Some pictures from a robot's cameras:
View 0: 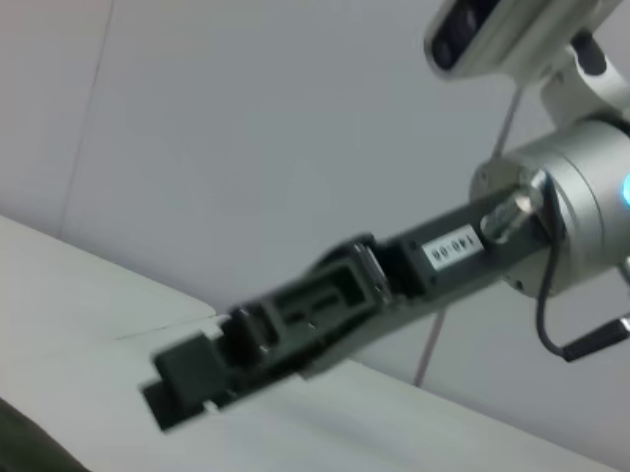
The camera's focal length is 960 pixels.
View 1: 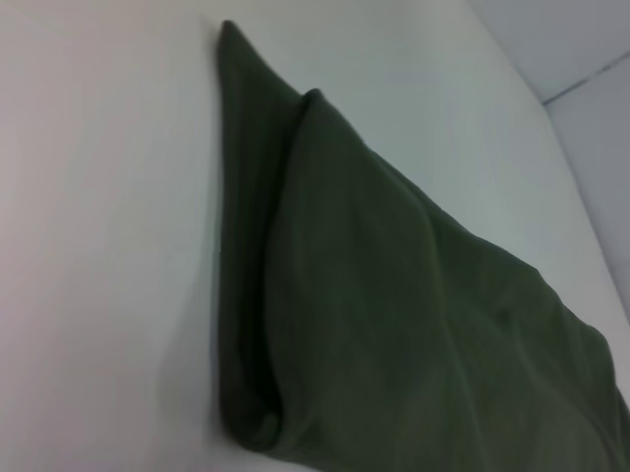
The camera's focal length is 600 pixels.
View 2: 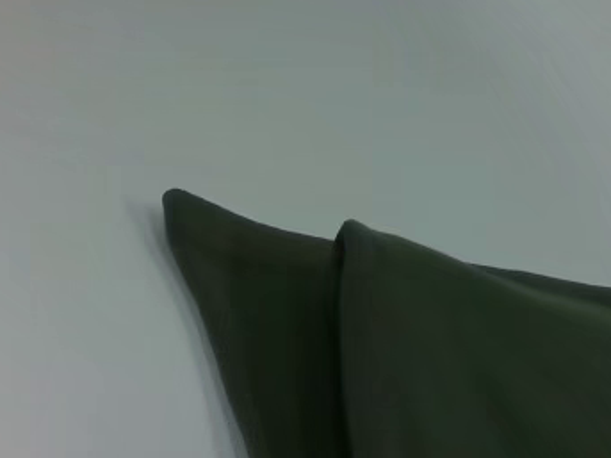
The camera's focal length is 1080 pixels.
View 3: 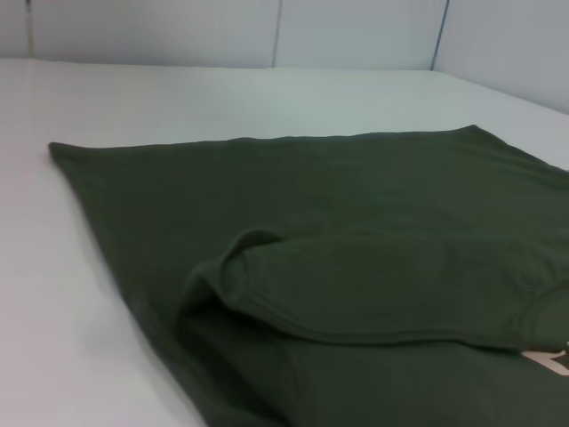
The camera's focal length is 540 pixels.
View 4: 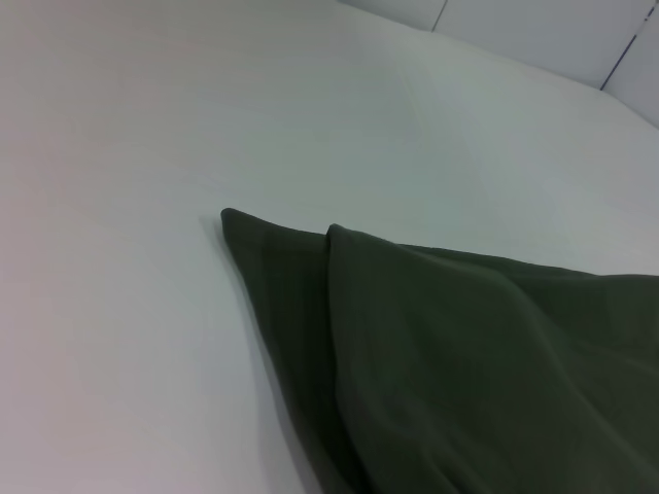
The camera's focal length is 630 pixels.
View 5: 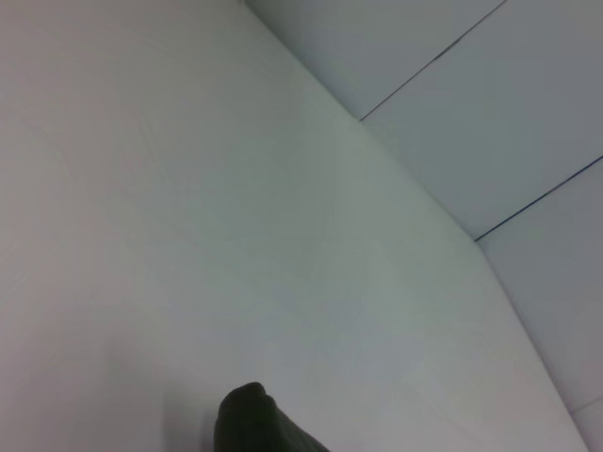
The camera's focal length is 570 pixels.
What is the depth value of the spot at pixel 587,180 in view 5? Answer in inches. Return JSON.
{"estimate_in": 40.9}
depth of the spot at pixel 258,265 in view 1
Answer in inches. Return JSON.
{"estimate_in": 10.1}
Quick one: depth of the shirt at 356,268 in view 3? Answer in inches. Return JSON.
{"estimate_in": 13.7}
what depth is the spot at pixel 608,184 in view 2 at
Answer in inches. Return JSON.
{"estimate_in": 20.7}
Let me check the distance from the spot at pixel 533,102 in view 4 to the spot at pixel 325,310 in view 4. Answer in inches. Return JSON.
{"estimate_in": 26.0}
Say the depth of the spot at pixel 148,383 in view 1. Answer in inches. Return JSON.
{"estimate_in": 7.6}
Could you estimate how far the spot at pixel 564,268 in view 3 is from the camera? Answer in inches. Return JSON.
{"estimate_in": 14.9}
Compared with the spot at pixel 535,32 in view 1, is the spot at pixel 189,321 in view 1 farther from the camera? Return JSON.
{"estimate": false}
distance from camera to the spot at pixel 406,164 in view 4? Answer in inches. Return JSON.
{"estimate_in": 19.3}
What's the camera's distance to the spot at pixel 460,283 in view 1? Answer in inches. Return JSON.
{"estimate_in": 16.6}
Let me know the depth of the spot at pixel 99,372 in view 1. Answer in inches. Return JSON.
{"estimate_in": 7.2}
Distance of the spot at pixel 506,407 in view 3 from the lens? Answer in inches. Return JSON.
{"estimate_in": 9.8}
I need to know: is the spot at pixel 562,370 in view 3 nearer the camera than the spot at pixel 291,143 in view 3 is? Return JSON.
{"estimate": true}
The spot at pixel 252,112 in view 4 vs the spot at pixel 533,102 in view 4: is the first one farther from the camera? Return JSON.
{"estimate": false}
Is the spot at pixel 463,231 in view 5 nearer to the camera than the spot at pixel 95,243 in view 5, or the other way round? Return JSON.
{"estimate": "spot at pixel 95,243 in view 5"}
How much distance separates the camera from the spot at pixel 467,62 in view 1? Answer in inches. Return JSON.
{"estimate_in": 31.5}
